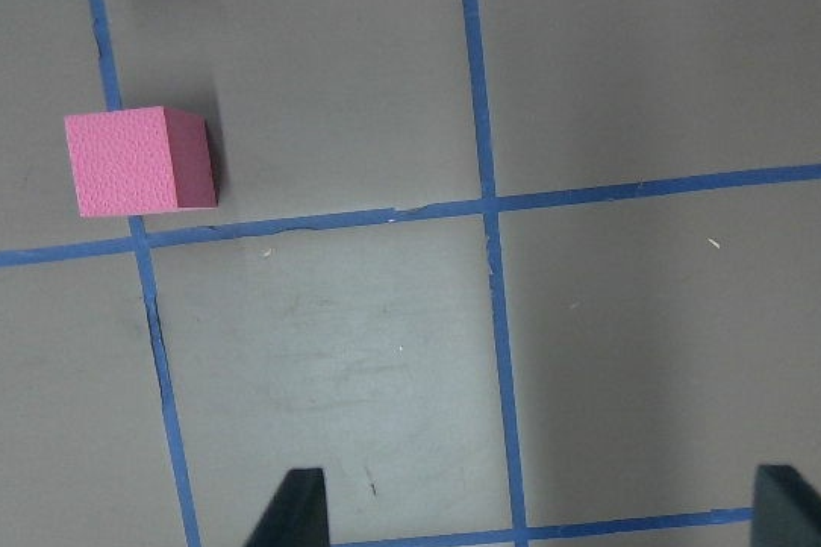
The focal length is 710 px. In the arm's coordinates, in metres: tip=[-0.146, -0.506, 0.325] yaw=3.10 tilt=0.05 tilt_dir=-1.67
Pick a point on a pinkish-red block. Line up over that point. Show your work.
Pinkish-red block: pixel (140, 161)
Going straight down, the gripper lands at: (514, 289)
Offset right in the image ≈ -0.219 m
Offset up in the image ≈ 0.085 m
Image right, in the arm's axes = (cos(yaw), sin(yaw)) = (cos(3.10), sin(3.10)) = (-0.999, 0.042)
Image up, in the arm's axes = (-sin(yaw), cos(yaw)) = (-0.042, -0.999)
Move = offset right · image right + offset up · image up = -0.219 · (-0.999, 0.042) + 0.085 · (-0.042, -0.999) = (0.215, -0.094) m
New position = tip + move = (-0.146, -0.506) + (0.215, -0.094) = (0.069, -0.600) m
Distance to move = √(0.215² + (-0.094)²) = 0.235 m
Lined up already (within 0.02 m)? 0.235 ≥ 0.02, so no
